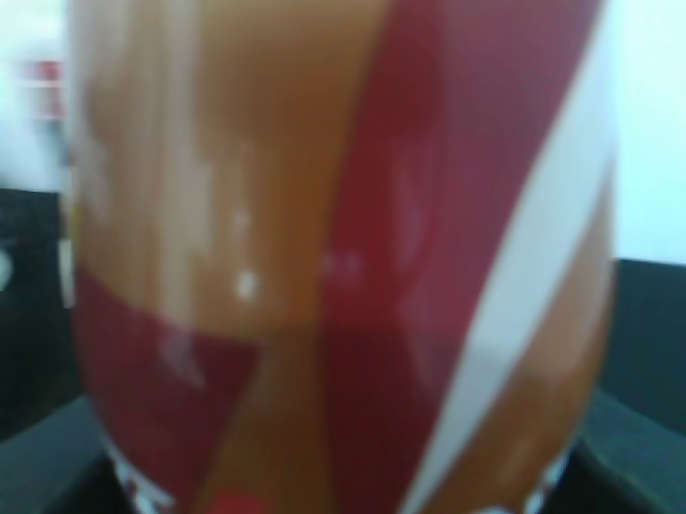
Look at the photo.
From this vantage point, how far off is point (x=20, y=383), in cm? 30.0
